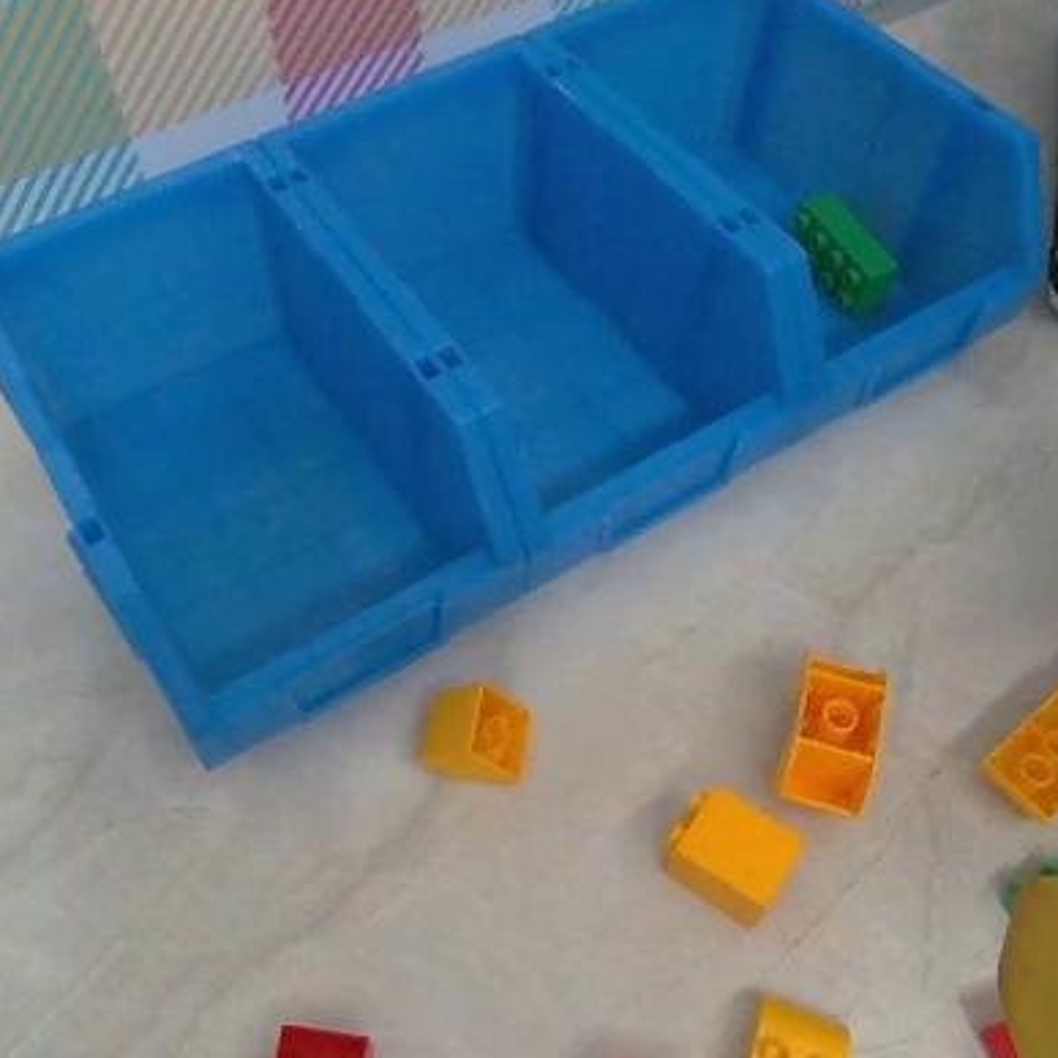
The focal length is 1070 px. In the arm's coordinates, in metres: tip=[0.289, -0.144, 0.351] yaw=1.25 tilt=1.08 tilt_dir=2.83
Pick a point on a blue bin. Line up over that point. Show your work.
Blue bin: at (339, 658)
Spot straight below the gripper: below the picture
Error right in the picture ≈ -0.054 m
Error up in the picture ≈ 0.184 m
Picture right, in the arm's axes = (cos(yaw), sin(yaw)) = (cos(1.25), sin(1.25)) = (0.315, 0.949)
Picture up, in the arm's axes = (-sin(yaw), cos(yaw)) = (-0.949, 0.315)
Move = error right · picture right + error up · picture up = -0.054 · (0.315, 0.949) + 0.184 · (-0.949, 0.315) = (-0.192, 0.007) m
Goal = tip + move = (0.289, -0.144) + (-0.192, 0.007) = (0.097, -0.137) m
Length of the move = √((-0.192)² + 0.007²) = 0.192 m
Lined up before the move (within 0.02 m)? 0.192 ≥ 0.02, so no
